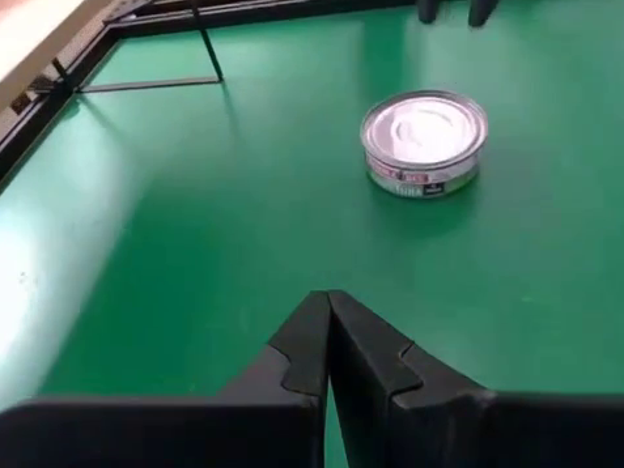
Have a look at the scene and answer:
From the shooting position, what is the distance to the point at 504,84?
36.9 centimetres

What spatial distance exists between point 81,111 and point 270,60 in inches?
9.06

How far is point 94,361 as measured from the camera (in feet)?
0.889

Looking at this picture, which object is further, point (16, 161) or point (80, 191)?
point (16, 161)

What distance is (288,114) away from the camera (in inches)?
15.78

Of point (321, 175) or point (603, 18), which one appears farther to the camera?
point (603, 18)

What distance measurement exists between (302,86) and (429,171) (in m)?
0.194

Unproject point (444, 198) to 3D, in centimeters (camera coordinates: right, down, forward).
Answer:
(9.3, -2.5, 30.3)

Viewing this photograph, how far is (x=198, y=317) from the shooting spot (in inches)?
10.96

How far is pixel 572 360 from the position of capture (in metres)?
0.221

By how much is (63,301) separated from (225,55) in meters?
0.337

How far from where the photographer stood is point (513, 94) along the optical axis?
1.175 ft

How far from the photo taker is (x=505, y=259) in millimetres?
264

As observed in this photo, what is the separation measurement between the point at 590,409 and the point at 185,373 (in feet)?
0.825

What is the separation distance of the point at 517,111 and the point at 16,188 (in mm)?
472

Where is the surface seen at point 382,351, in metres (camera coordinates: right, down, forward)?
(0.012, 0.020, 0.071)

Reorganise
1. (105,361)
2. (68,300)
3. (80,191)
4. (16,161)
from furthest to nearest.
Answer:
1. (16,161)
2. (80,191)
3. (68,300)
4. (105,361)

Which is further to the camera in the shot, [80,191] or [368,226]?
[80,191]

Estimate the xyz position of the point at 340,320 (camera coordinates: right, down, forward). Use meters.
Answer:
(0.006, 0.017, 0.085)

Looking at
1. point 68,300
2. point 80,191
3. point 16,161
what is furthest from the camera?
point 16,161

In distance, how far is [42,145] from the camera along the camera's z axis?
17.91 inches

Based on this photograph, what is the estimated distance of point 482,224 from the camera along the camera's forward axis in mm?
283

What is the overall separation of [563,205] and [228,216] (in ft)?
0.769
